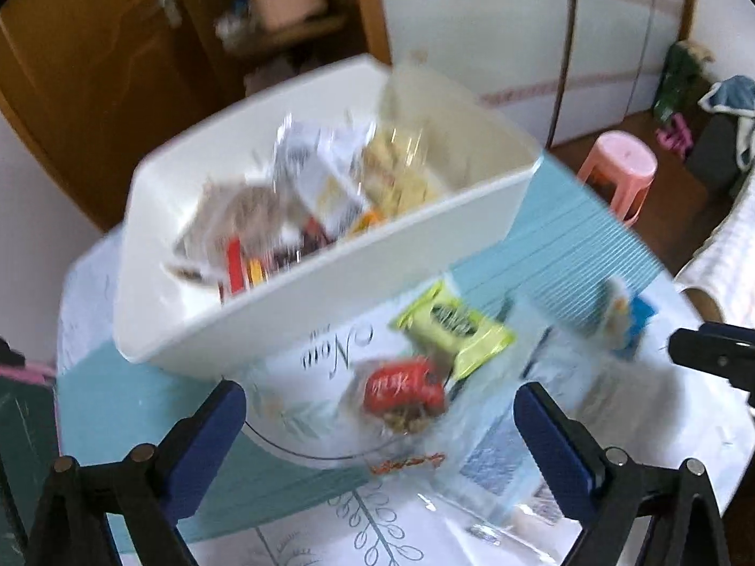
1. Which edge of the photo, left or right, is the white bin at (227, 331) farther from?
right
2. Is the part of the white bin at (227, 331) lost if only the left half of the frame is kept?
no
